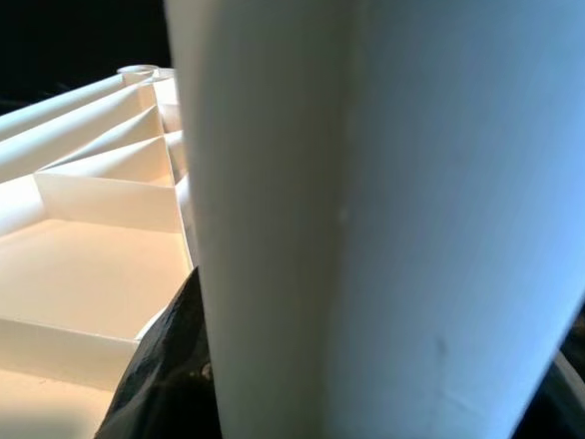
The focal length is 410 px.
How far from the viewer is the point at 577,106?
42 millimetres

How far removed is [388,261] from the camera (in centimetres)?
5.0

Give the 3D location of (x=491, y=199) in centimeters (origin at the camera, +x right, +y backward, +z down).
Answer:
(2.3, -4.6, -0.2)

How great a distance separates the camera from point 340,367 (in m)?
0.057

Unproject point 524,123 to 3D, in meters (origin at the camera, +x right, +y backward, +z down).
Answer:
(0.025, -0.043, -0.010)

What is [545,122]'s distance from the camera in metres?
0.043

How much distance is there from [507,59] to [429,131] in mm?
10

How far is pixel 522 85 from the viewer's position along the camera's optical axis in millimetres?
42

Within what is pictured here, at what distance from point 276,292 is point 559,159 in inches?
1.49

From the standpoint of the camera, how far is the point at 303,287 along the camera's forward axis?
5.4 cm

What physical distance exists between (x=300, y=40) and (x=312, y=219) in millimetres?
21

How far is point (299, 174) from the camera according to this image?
0.049m

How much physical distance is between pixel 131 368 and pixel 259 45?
0.169ft

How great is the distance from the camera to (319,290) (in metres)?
0.054

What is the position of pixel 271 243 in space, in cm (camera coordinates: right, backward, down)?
(-0.3, -5.4, 0.3)

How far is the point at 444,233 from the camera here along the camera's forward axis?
4.8 centimetres
